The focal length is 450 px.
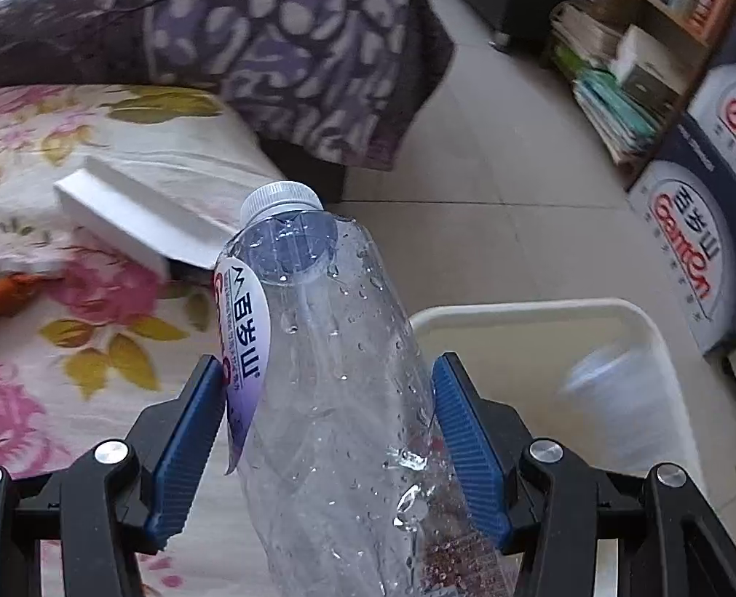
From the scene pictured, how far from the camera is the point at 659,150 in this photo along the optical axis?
69.2 centimetres

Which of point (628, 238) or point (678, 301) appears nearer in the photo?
point (678, 301)

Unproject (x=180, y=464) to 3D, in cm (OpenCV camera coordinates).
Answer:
(-3.6, 3.4, 7.9)

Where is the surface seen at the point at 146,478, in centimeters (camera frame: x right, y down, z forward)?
(-3.9, 3.4, 7.0)

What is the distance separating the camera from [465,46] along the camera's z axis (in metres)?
1.052

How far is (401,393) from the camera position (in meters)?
0.112

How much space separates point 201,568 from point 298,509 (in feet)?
0.442

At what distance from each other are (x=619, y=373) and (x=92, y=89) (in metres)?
0.556

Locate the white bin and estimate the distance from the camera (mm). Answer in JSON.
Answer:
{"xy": [651, 347], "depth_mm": 298}

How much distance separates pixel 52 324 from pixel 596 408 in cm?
42.8

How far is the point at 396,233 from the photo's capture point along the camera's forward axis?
0.659 m

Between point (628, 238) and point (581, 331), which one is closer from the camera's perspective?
point (581, 331)

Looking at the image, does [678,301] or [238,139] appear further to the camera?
[678,301]

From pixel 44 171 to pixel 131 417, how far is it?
0.717 feet

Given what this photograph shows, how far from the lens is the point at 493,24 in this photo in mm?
1021

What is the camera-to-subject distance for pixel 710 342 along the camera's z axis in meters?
0.614

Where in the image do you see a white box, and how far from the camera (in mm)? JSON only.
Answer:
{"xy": [142, 210], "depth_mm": 243}

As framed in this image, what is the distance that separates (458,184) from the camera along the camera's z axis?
740 mm

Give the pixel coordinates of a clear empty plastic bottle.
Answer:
(338, 412)

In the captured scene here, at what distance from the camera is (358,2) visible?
1.263 feet
